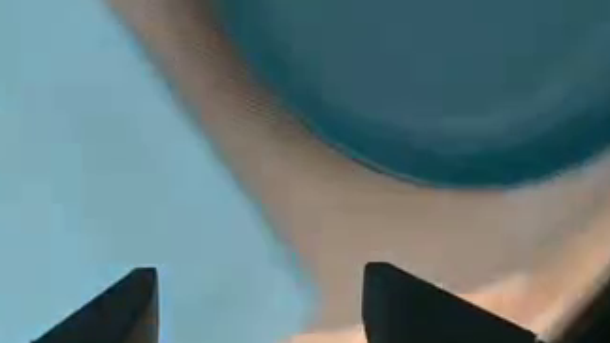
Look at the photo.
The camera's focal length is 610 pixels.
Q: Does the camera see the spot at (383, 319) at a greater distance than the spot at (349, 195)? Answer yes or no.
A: no
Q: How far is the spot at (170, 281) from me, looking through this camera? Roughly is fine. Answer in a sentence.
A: From the viewpoint of this photo, the spot at (170, 281) is 19 centimetres away.
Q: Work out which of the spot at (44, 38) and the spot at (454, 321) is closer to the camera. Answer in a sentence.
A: When the spot at (44, 38) and the spot at (454, 321) are compared by distance to the camera, the closer is the spot at (454, 321).
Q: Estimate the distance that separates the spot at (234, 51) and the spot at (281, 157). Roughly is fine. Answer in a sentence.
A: From the spot at (234, 51) to the spot at (281, 157) it is 4 centimetres.
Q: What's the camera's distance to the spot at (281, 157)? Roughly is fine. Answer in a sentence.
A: The image puts the spot at (281, 157) at a depth of 21 centimetres.
